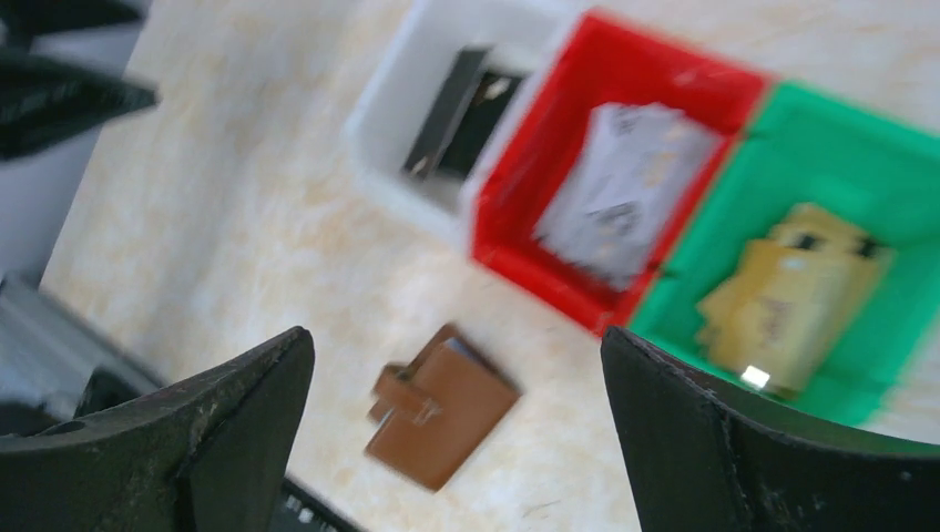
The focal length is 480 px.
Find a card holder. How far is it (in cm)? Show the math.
Pixel: (448, 396)
Opposite edges: (385, 366), (477, 447)
Size in the image = √((477 - 385)² + (447 - 366)²) = 123 px
Real size ≈ 9.2 cm
Distance = focal length · real size / size in the image = 480 · 9.2 / 123 = 35.9 cm
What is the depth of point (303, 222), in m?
0.451
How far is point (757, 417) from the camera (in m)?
0.080
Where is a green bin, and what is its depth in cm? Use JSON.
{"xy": [827, 154], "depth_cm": 28.6}
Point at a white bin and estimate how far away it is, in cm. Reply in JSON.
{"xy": [523, 27], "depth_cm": 34.9}
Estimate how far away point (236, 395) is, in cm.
9.7
